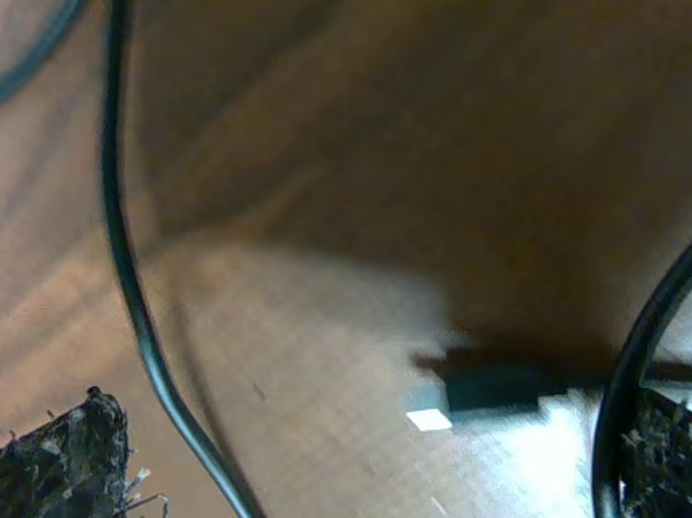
the spot at pixel (273, 284) depth from viewpoint (m): 0.123
depth gap the spot at pixel (190, 485) vs the spot at pixel (546, 122) (m): 0.058
closest to lens, the spot at pixel (222, 44) or the spot at pixel (318, 470): spot at pixel (222, 44)
distance to the spot at pixel (400, 393) minus distance to the spot at pixel (545, 37) (m): 0.030
